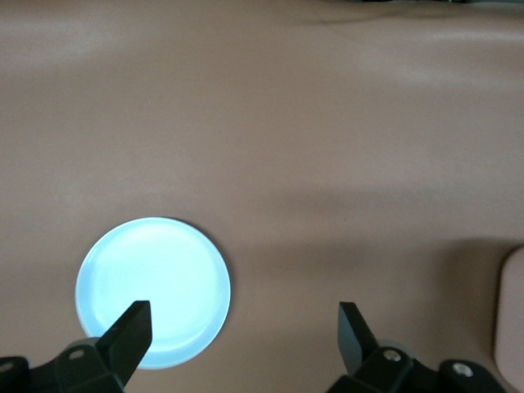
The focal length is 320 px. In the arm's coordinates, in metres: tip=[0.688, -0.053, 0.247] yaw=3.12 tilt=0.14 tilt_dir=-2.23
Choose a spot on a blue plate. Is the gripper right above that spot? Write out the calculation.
Blue plate: at (155, 259)
Going straight down, the gripper lands at: (241, 253)
Error right in the image ~ -0.107 m
Error up in the image ~ -0.005 m
Image right, in the arm's axes = (cos(yaw), sin(yaw)) = (cos(3.12), sin(3.12)) = (-1.000, 0.022)
Image up, in the arm's axes = (-sin(yaw), cos(yaw)) = (-0.022, -1.000)
Move = error right * image right + error up * image up = -0.107 * (-1.000, 0.022) + (-0.005) * (-0.022, -1.000) = (0.107, 0.003) m
New position = tip + move = (0.688, -0.053) + (0.107, 0.003) = (0.795, -0.050) m
Distance to move = sqrt(0.107**2 + 0.003**2) = 0.107 m
Lined up (within 0.02 m)? 0.107 >= 0.02, so no
